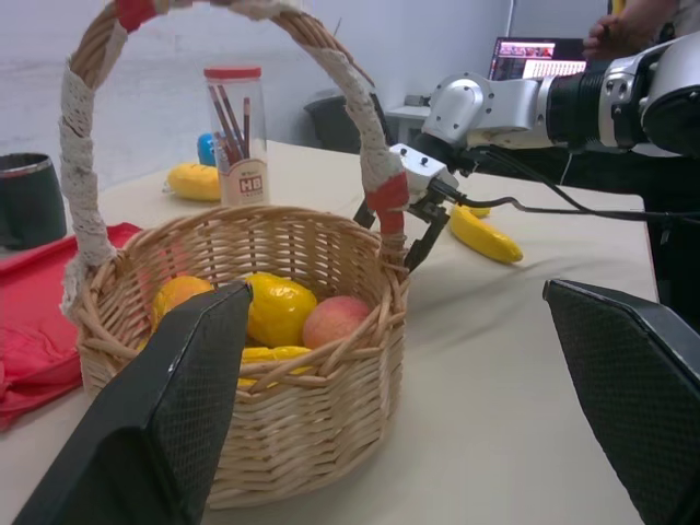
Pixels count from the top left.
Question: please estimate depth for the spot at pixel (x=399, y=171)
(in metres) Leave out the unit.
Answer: 0.217

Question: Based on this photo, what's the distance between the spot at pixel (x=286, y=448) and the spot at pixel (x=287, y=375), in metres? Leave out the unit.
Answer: 0.047

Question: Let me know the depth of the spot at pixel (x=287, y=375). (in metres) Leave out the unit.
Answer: 0.186

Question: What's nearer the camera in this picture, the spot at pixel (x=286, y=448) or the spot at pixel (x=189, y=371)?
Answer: spot at pixel (x=189, y=371)

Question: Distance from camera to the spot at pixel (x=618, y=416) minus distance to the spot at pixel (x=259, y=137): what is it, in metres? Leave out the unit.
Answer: -0.451

